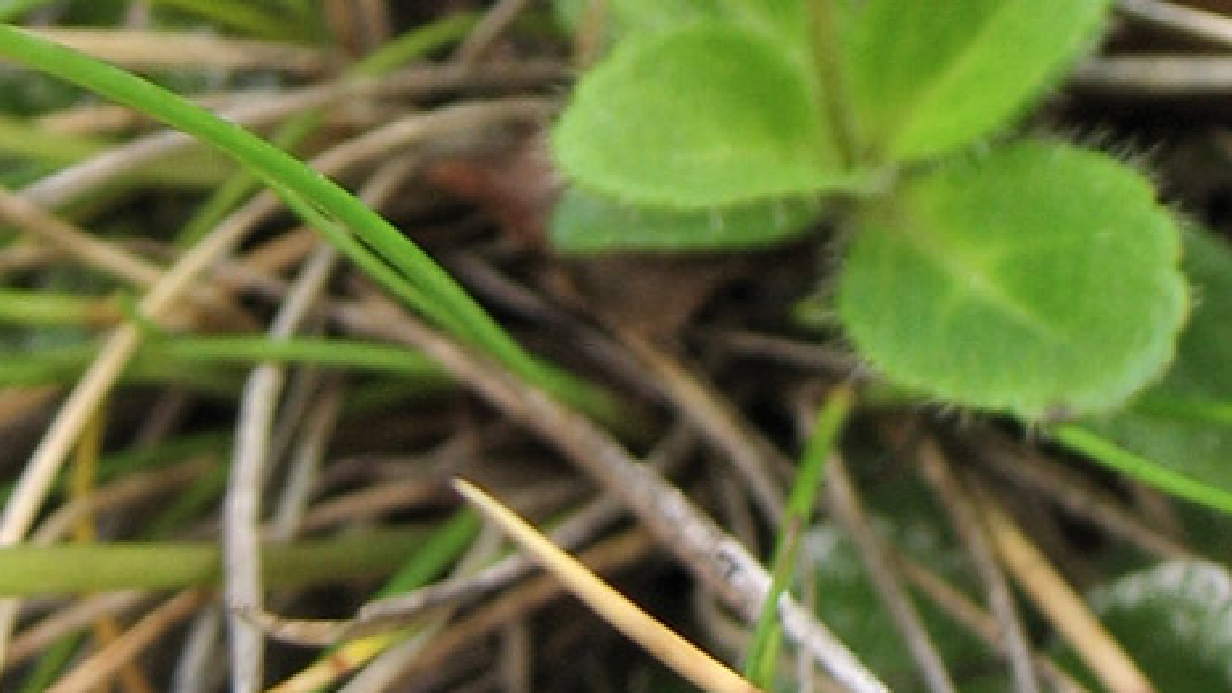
> From the camera, how far is the green leaf seen at column 1019, row 281 (cm)? Answer in a sentence.
The distance between the lens and the green leaf seen at column 1019, row 281 is 9.9 cm.
> From the camera, how far is the spot at pixel column 958, row 59 (cm)? Answer in a sentence.
The distance between the lens and the spot at pixel column 958, row 59 is 10.4 cm.
> From the camera, how far is the spot at pixel column 186, row 506 (cm)? Answer in a sentence.
The distance between the lens and the spot at pixel column 186, row 506 is 10.7 cm.
> From the camera, how far is the spot at pixel column 1077, row 363 (cm)? Answer in a sentence.
The distance between the lens and the spot at pixel column 1077, row 363 is 9.4 cm.
> From the camera, how far is the spot at pixel column 934, row 207 (cm)? Answer in a sentence.
The distance between the lens and the spot at pixel column 934, row 207 is 10.3 cm.
> What's the spatial distance between the green leaf seen at column 1019, row 281 and the spot at pixel column 934, row 207 (cm)? Answer in a sentence.
The segment joining the green leaf seen at column 1019, row 281 and the spot at pixel column 934, row 207 has a length of 0.6 cm.
